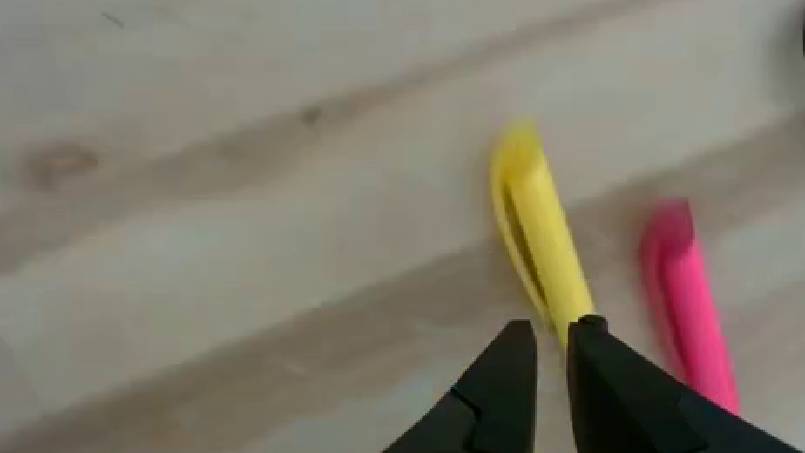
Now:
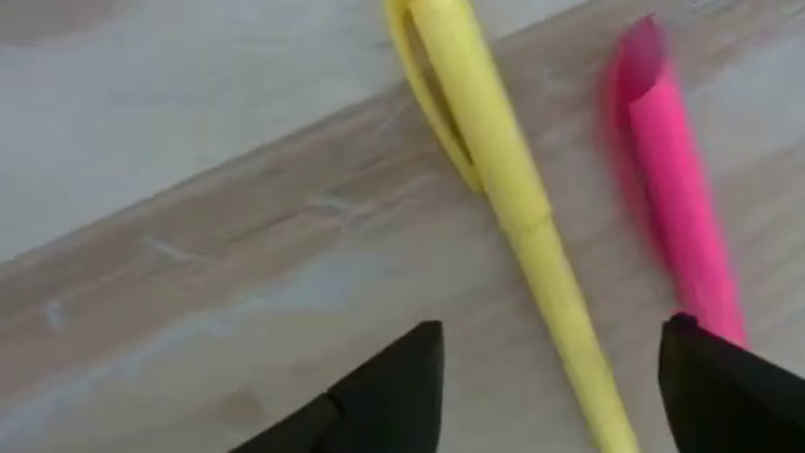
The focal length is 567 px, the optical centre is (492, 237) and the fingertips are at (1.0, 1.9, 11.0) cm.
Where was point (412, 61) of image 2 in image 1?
[506, 221]
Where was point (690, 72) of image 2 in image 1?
[707, 235]
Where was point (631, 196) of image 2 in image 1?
[660, 323]
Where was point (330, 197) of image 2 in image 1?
[427, 324]
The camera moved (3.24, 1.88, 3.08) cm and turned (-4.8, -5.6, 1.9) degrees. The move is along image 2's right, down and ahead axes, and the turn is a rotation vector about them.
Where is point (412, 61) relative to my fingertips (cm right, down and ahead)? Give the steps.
Same point in image 1: (506, 221)
Lens distortion: small
Corrected for the turn = (506, 221) rotated by (4.8, 5.6, -1.9) degrees = (561, 172)
Disparity in x = 561 - 412 = 149 px
Pixels from centre = 561 - 492 = 69 px
Depth = (focal length * move right - pixels from centre * move ahead) / disparity = (567 * 3.24 - 69 * 3.08) / 149 = (1837.08 - 212.52) / 149 = 1624.56 / 149 = 10.9 cm
Right of the camera = (x - centre x) * depth / focal length = (412 - 492) * 10.9 / 567 = -1.5 cm
Down from the camera = (y - centre y) * depth / focal length = (61 - 237) * 10.9 / 567 = -3.4 cm
Offset = (right, down, depth) - fingertips = (-1.5, -3.4, 10.9) - (1.0, 1.9, 11.0) = (-2.5, -5.3, -0.1) cm
Is that point where the fingertips would close? no
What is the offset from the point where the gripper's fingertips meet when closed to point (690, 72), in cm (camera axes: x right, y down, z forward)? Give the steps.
Same point in image 1: (707, 235)
Lens distortion: small
Corrected for the turn = (707, 235) rotated by (4.8, 5.6, -1.9) degrees = (773, 178)
Disparity in y = 178 - 72 = 106 px
Pixels from centre = 178 - 237 = -59 px
Depth = (focal length * move down - pixels from centre * move ahead) / disparity = (567 * 1.88 - (-59) * 3.08) / 106 = (1065.96 - (-181.72)) / 106 = 1247.68 / 106 = 11.8 cm
Right of the camera = (x - centre x) * depth / focal length = (690 - 492) * 11.8 / 567 = 4.1 cm
Down from the camera = (y - centre y) * depth / focal length = (72 - 237) * 11.8 / 567 = -3.4 cm
Offset = (right, down, depth) - fingertips = (4.1, -3.4, 11.8) - (1.0, 1.9, 11.0) = (3.1, -5.3, 0.8) cm
Is that point where the fingertips would close? no
